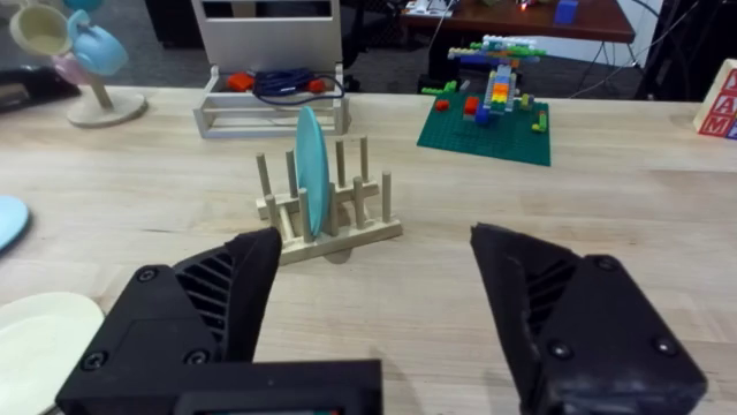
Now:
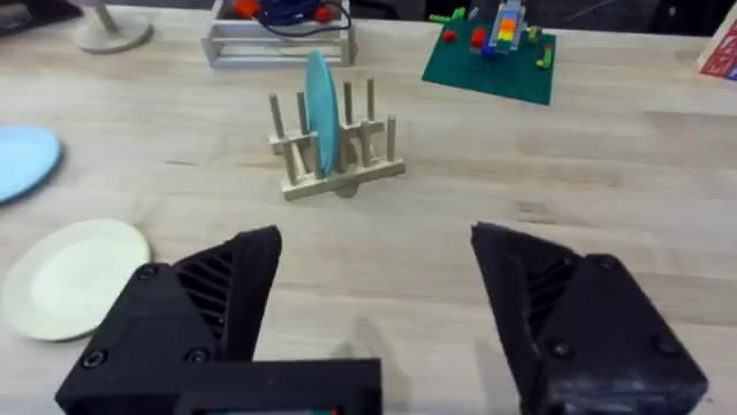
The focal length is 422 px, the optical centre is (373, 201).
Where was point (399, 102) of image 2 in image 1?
[394, 165]
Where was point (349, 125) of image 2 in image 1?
[341, 187]
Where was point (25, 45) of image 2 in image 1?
[17, 122]
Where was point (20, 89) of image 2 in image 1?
[1, 161]
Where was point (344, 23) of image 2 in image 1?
[338, 93]
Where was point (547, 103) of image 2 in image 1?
[548, 164]
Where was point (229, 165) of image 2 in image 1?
[211, 231]
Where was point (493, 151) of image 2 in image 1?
[496, 212]
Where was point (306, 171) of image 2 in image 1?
[295, 235]
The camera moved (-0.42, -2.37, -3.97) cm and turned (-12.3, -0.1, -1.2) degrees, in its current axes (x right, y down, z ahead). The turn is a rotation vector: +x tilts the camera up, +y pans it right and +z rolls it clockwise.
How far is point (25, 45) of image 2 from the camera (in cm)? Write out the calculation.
Same point in image 1: (17, 122)
Lens distortion: small
Corrected for the turn = (17, 122) rotated by (12.3, 0.1, 1.2) degrees = (-3, 15)
Disparity in y = 15 - 45 = -30 px
Pixels from centre = 15 - 201 = -186 px
Depth = (focal length × move down - pixels from centre × move ahead) / disparity = (422 × (-2.37) - (-186) × (-3.97)) / (-30) = (-1000.14 - 738.42) / (-30) = -1738.56 / (-30) = 58.0 cm
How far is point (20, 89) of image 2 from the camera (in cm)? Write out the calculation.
Same point in image 1: (1, 161)
Lens distortion: small
Corrected for the turn = (1, 161) rotated by (12.3, 0.1, 1.2) degrees = (-13, 58)
Disparity in x = -13 - 20 = -33 px
Pixels from centre = -13 - 373 = -386 px
Depth = (focal length × move right - pixels from centre × move ahead) / disparity = (422 × (-0.42) - (-386) × (-3.97)) / (-33) = (-177.24 - 1532.42) / (-33) = -1709.66 / (-33) = 51.8 cm
